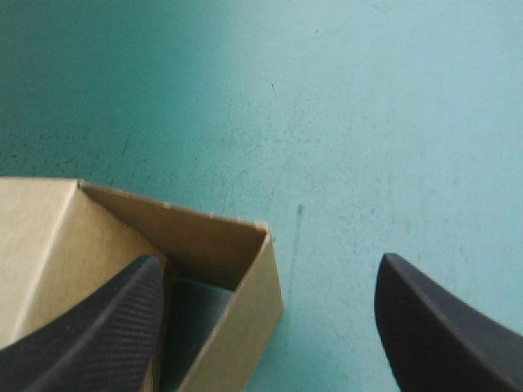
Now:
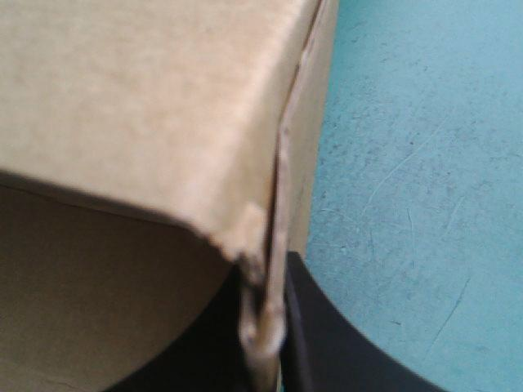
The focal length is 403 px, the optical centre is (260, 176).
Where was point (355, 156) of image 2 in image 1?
[161, 180]
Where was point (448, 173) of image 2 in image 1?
[219, 173]
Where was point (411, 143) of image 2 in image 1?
[194, 159]
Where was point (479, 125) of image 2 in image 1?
[234, 132]
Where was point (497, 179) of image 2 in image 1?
[249, 166]
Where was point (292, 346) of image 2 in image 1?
on the gripper
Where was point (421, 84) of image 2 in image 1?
[194, 114]
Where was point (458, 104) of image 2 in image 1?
[220, 122]
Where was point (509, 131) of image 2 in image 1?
[253, 131]
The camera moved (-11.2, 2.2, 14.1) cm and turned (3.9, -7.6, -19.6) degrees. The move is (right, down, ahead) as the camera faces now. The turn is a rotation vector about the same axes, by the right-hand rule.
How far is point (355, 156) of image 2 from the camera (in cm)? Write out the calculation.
Match in image 1: (161, 180)
Lens distortion: small
Corrected for the turn = (161, 180) rotated by (-3.9, 7.6, 19.6) degrees = (215, 183)
Parallax in x = 215 - 355 = -140 px
Pixels from centre = 215 - 260 = -45 px
Depth = (focal length * move right - pixels from centre * move ahead) / parallax = (403 * (-11.2) - (-45) * 14.1) / (-140) = (-4513.6 - (-634.5)) / (-140) = -3879.1 / (-140) = 27.7 cm
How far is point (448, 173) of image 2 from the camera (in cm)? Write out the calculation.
Match in image 1: (219, 173)
Lens distortion: small
Corrected for the turn = (219, 173) rotated by (-3.9, 7.6, 19.6) degrees = (270, 195)
Parallax in x = 270 - 448 = -178 px
Pixels from centre = 270 - 260 = 10 px
Depth = (focal length * move right - pixels from centre * move ahead) / parallax = (403 * (-11.2) - 10 * 14.1) / (-178) = (-4513.6 - 141) / (-178) = -4654.6 / (-178) = 26.1 cm
